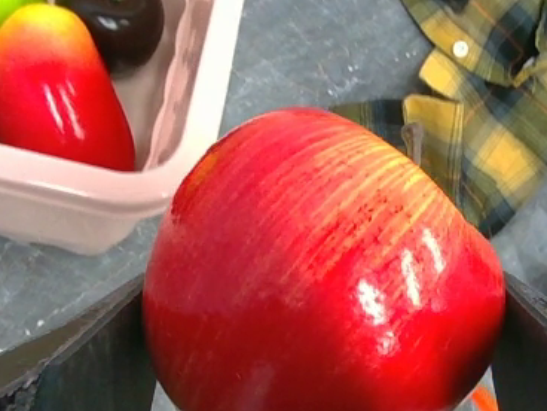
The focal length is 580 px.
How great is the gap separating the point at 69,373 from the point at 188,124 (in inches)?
5.31

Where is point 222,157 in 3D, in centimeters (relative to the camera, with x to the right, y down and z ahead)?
(-1.0, -1.0, 12.1)

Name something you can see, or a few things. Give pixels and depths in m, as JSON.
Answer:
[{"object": "red apple", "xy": [324, 289], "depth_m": 0.102}, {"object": "pink tub", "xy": [43, 201], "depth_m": 0.202}]

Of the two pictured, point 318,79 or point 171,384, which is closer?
point 171,384

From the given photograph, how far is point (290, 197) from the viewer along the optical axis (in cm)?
10.8

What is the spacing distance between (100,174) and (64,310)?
0.146 metres

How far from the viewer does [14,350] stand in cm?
10.1

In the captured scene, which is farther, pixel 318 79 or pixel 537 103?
pixel 537 103

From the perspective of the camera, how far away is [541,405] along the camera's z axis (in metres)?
0.103

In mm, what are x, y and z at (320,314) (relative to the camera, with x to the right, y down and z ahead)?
(8, 19, 102)

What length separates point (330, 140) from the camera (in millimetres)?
116

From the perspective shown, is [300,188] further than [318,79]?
No

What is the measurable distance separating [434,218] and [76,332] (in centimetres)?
7.0

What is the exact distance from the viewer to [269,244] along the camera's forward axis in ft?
0.347

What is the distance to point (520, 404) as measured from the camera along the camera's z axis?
0.114m

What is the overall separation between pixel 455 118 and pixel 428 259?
0.278 m

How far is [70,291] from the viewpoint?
1.066 feet

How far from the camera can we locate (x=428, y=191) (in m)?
0.116
